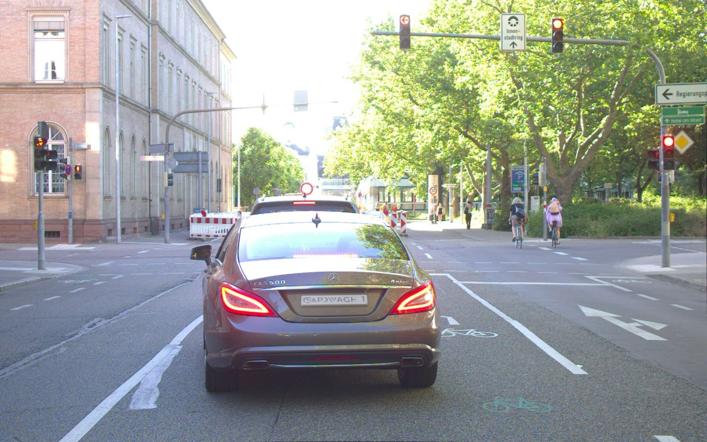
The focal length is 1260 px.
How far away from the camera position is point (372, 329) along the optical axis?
9179mm

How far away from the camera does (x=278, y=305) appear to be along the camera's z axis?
9.20 metres

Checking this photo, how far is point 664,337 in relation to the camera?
14.7 metres

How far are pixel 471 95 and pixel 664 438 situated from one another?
61.0 meters

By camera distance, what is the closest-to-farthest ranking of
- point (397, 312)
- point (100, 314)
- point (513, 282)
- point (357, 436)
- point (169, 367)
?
point (357, 436) < point (397, 312) < point (169, 367) < point (100, 314) < point (513, 282)

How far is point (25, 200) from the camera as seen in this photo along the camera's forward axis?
157 feet

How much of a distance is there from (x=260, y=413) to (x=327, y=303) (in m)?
0.93

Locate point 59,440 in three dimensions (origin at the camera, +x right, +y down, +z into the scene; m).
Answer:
(-1.91, 1.46, 8.28)

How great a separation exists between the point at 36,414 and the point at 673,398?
16.2 feet

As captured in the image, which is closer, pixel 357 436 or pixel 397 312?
pixel 357 436

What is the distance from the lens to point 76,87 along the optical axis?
157 ft

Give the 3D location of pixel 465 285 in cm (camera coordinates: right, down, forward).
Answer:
(211, 127, 2321)

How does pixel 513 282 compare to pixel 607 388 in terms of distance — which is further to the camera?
pixel 513 282

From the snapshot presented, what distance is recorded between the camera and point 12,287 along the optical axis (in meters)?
23.5

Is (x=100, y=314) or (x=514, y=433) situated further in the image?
(x=100, y=314)

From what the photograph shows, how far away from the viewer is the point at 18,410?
9556mm

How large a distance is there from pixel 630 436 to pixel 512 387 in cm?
219

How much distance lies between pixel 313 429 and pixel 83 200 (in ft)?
133

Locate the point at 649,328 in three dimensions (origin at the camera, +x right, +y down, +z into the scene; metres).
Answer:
(3.73, 1.39, 15.77)

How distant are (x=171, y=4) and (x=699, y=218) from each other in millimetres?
27772

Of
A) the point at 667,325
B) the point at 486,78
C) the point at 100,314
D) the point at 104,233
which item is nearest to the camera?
the point at 667,325

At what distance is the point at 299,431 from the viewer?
8.55 metres

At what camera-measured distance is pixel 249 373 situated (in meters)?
9.70
